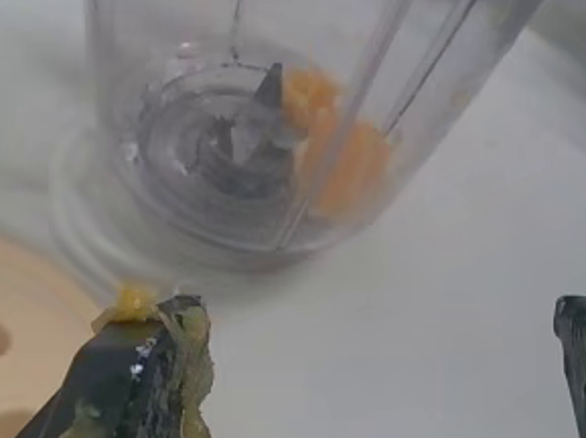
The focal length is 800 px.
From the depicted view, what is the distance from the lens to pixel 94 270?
238mm

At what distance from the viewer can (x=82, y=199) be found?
256mm

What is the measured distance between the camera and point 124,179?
0.798ft

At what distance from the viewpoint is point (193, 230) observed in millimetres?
234

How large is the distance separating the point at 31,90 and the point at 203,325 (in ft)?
0.674

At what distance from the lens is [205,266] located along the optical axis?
0.817ft

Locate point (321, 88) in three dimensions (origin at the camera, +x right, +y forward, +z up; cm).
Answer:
(0.6, 19.0, 3.1)

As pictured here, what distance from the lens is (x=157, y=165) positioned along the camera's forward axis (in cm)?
23.1

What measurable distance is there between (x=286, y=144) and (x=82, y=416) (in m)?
0.145

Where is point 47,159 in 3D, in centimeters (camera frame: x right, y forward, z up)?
(-8.1, 26.3, 2.0)

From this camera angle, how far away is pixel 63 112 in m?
0.279

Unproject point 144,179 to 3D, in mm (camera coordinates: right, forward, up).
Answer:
(-44, 236, 12)

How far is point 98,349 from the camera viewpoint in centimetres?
7.7

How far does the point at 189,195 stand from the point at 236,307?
1.49 inches

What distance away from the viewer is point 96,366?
0.243ft
